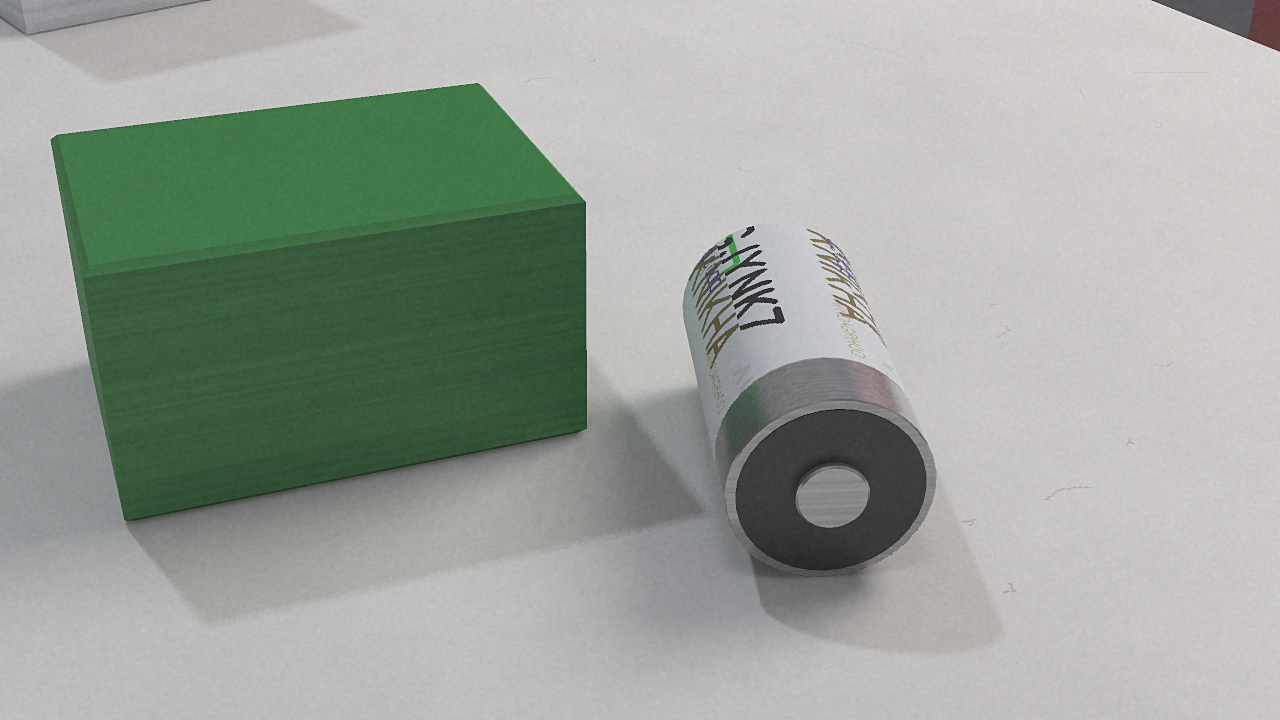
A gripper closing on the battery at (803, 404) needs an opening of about 25 mm.
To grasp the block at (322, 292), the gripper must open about 64 mm.
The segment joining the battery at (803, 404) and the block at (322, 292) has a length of 63 mm.
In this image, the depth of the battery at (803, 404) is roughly 194 mm.
